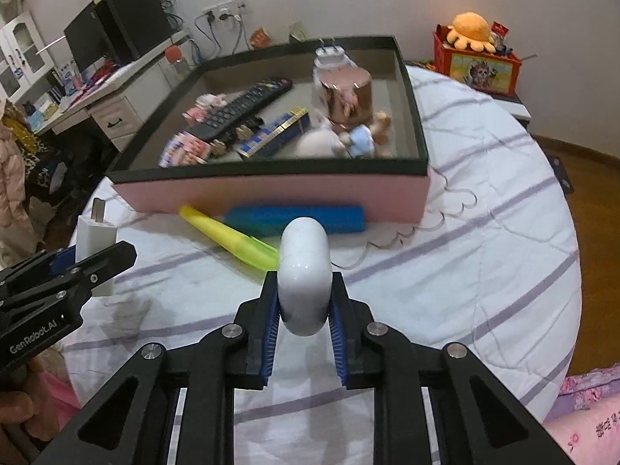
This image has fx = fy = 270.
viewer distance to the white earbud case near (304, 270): 0.091 m.
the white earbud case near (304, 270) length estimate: 0.051 m.
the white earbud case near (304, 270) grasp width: 0.020 m.
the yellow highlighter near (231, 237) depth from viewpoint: 0.181 m.
